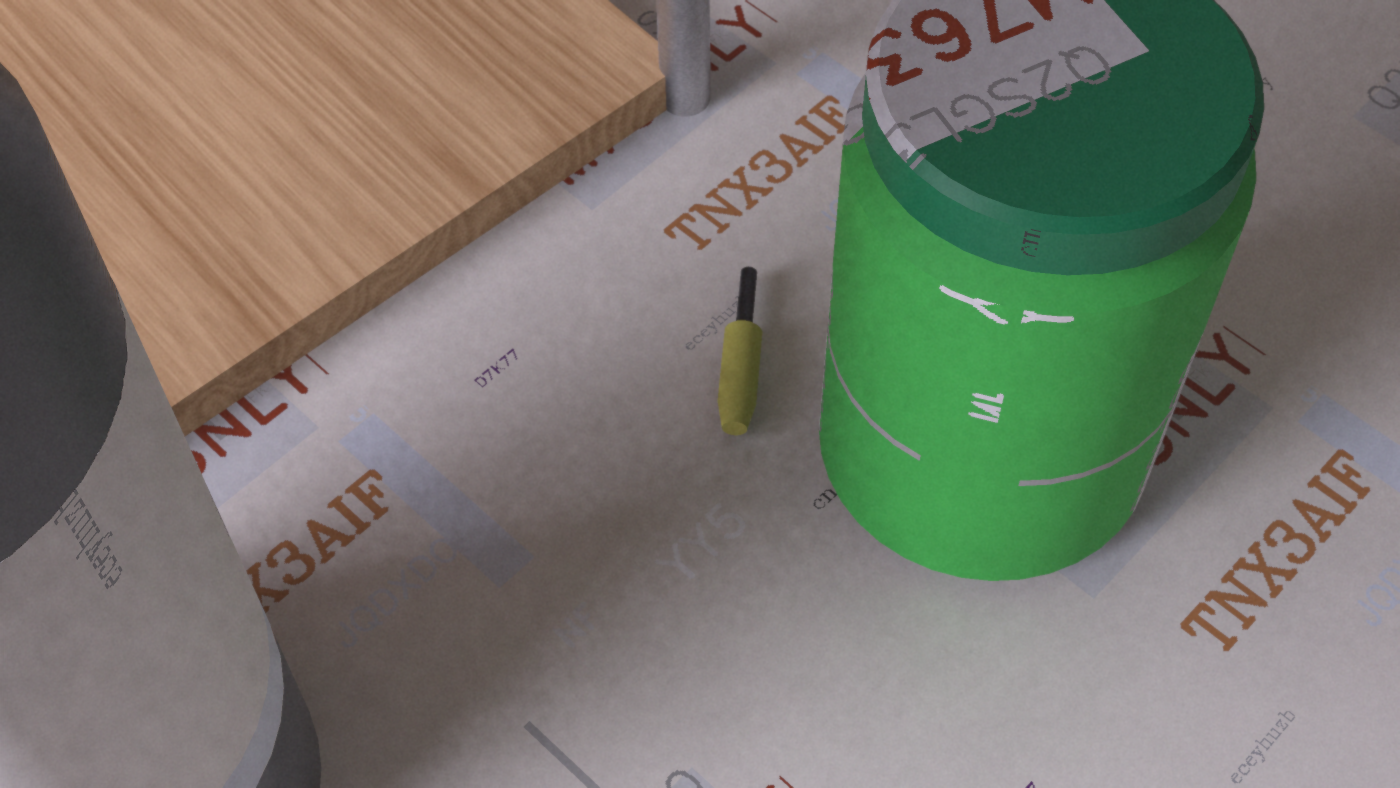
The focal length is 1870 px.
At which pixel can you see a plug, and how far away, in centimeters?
(740, 361), 42.6 centimeters

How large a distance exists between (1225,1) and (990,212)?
22.8 cm

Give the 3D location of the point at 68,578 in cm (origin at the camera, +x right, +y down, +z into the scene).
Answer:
(-8.6, 2.5, 25.4)

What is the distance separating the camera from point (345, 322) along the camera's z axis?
44.2cm

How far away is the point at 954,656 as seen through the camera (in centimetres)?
39.5

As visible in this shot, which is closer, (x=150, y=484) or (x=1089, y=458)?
(x=150, y=484)

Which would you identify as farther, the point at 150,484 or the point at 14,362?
the point at 150,484

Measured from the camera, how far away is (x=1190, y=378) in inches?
17.06

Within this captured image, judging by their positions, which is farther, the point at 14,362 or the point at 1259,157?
the point at 1259,157

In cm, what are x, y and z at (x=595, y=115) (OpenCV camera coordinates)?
(-2.6, -6.9, 46.2)

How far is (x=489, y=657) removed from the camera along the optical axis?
396 mm

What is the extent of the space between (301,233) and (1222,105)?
22.3 cm

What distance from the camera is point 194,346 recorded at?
0.425 m

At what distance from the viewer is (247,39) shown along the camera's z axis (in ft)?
1.565

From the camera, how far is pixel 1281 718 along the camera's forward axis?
0.387m

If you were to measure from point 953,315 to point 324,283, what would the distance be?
171mm

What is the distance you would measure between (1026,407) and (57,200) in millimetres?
179

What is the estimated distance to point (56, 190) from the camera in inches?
9.13
